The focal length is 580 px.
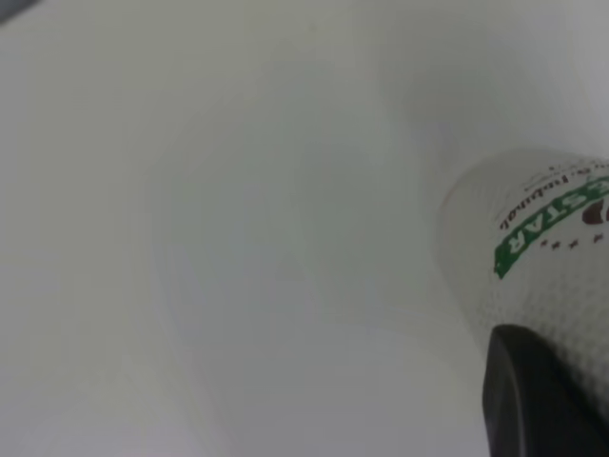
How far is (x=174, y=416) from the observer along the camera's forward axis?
411 millimetres

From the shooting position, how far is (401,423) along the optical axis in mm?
361

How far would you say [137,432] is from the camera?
1.384 feet

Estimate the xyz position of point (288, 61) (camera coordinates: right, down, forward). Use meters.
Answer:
(-0.014, -0.107, 0.359)

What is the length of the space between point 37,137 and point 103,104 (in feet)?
0.201

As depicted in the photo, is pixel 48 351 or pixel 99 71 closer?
pixel 99 71

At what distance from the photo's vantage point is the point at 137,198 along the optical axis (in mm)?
404

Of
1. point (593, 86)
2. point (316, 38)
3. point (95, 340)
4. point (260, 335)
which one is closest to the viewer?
point (593, 86)

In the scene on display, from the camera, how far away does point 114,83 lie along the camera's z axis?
1.314 feet

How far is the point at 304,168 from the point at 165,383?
0.182 metres

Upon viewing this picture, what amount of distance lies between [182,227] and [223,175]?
4.7cm

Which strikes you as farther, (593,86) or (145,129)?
(145,129)

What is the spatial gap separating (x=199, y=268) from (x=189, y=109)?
0.106 meters

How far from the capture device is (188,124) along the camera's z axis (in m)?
0.385

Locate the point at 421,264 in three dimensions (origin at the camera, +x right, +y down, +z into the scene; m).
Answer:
(0.065, 0.017, 0.347)

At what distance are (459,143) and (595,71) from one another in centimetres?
7.6

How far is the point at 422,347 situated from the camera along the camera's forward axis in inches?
13.87

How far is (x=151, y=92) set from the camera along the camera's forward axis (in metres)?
0.392

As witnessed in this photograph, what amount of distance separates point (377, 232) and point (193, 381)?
0.166 meters

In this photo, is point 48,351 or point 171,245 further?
point 48,351

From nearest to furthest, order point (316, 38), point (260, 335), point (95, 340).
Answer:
point (316, 38), point (260, 335), point (95, 340)

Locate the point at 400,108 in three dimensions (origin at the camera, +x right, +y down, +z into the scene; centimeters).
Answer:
(5.2, -7.4, 34.1)

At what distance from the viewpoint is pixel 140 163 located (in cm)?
40.0
